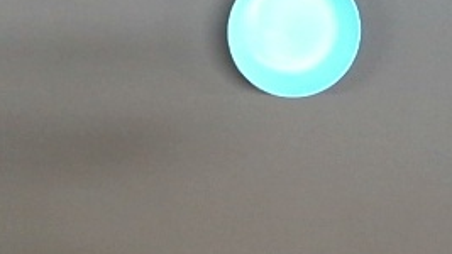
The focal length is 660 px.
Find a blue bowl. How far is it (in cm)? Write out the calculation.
Pixel: (295, 29)
Opposite edges: (226, 31), (361, 31)
Apparent size = 361 - 226 = 135 px
Actual size ≈ 12.1 cm
Depth = focal length × actual size / apparent size = 660 × 12.1 / 135 = 59.2 cm
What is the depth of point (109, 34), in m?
0.628
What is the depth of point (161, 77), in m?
0.635
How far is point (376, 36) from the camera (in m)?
0.627
